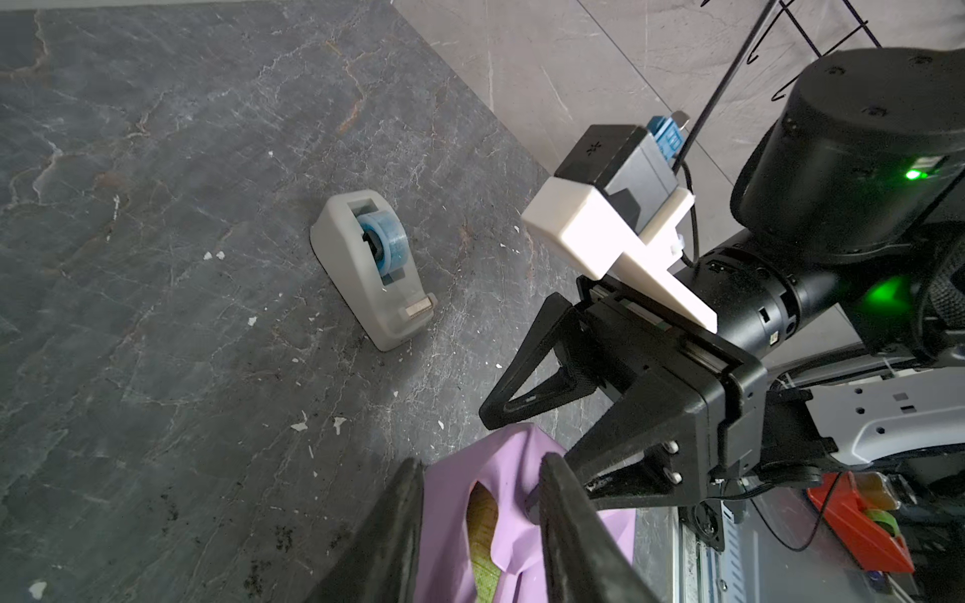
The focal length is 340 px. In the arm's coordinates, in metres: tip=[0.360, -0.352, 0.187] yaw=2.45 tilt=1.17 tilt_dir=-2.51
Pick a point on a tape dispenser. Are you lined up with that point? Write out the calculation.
Tape dispenser: at (373, 277)
Spot straight below the gripper: (340, 520)
Offset right in the picture: about -0.018 m (measured in the arm's xy plane; from this camera angle, the point appears right of the landing spot)
Offset up in the picture: about 0.146 m
Picture right, in the arm's axes = (cos(yaw), sin(yaw)) = (cos(2.45), sin(2.45)) = (-0.770, 0.638)
Picture up, in the arm's axes = (-sin(yaw), cos(yaw)) = (-0.638, -0.770)
Move = offset right * picture right + offset up * picture up = -0.018 * (-0.770, 0.638) + 0.146 * (-0.638, -0.770) = (-0.079, -0.124) m
Goal = tip + move = (0.360, -0.352) + (-0.079, -0.124) = (0.281, -0.476) m
Distance to move = sqrt((-0.079)^2 + (-0.124)^2) = 0.147 m
Lined up (within 0.02 m)? 0.147 >= 0.02, so no
